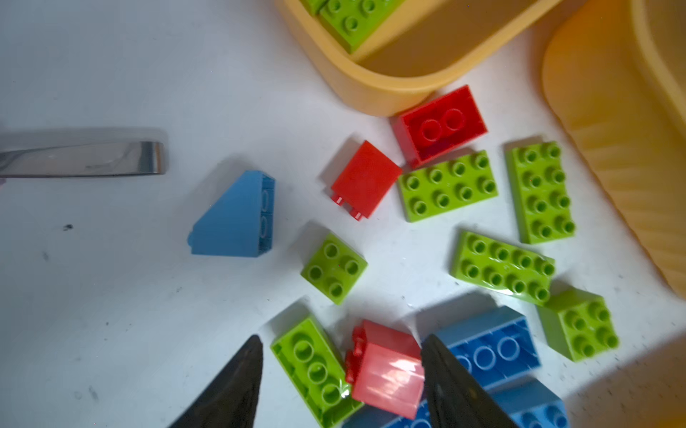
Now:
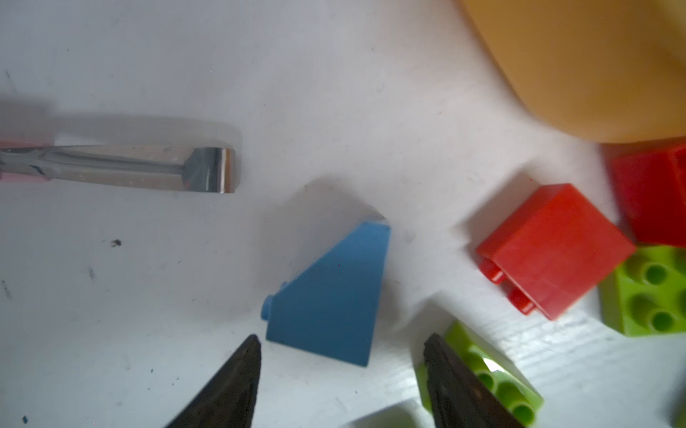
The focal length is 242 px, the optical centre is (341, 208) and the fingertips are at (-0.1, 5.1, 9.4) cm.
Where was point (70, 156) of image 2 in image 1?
[31, 157]
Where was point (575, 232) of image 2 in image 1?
[371, 167]
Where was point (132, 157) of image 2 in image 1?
[82, 153]
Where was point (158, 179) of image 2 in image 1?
[106, 166]
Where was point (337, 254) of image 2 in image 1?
[231, 192]
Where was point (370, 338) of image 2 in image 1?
[259, 243]
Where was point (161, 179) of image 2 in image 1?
[108, 166]
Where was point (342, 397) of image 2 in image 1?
[258, 305]
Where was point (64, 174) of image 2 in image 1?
[26, 170]
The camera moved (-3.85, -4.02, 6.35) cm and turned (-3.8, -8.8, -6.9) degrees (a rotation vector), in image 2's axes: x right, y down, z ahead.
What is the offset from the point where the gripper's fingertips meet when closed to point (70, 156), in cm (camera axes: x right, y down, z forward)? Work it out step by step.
Match in image 1: (31, 157)
Lens distortion: small
Corrected for the turn = (31, 157) rotated by (3.8, 8.8, 6.9) degrees = (117, 119)
Disparity in x = 117 - 70 = 47 px
Pixels from centre = 117 - 341 = -224 px
Depth = (focal length * move right - pixels from centre * move ahead) / disparity = (242 * (-3.85) - (-224) * 6.35) / 47 = (-931.7 - (-1422.4)) / 47 = 490.7 / 47 = 10.4 cm
Right of the camera = (x - centre x) * depth / focal length = (70 - 341) * 10.4 / 242 = -11.6 cm
Down from the camera = (y - centre y) * depth / focal length = (156 - 208) * 10.4 / 242 = -2.2 cm
Offset = (right, down, depth) - fingertips = (-11.6, -2.2, 10.4) - (-0.1, 5.1, 9.4) = (-11.5, -7.3, 1.0) cm
Would closing now pinch that exact spot? no
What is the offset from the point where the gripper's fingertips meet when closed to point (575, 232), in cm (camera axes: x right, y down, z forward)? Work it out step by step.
Match in image 1: (371, 167)
Lens distortion: small
Corrected for the turn = (371, 167) rotated by (3.8, 8.8, 6.9) degrees = (416, 155)
Disparity in x = 416 - 575 = -159 px
Pixels from centre = 416 - 341 = 75 px
Depth = (focal length * move right - pixels from centre * move ahead) / disparity = (242 * (-3.85) - 75 * 6.35) / (-159) = (-931.7 - 476.25) / (-159) = -1407.95 / (-159) = 8.9 cm
Right of the camera = (x - centre x) * depth / focal length = (575 - 341) * 8.9 / 242 = 8.6 cm
Down from the camera = (y - centre y) * depth / focal length = (232 - 208) * 8.9 / 242 = 0.9 cm
Offset = (right, down, depth) - fingertips = (8.6, 0.9, 8.9) - (-0.1, 5.1, 9.4) = (8.7, -4.2, -0.5) cm
Would closing now pinch that exact spot? no
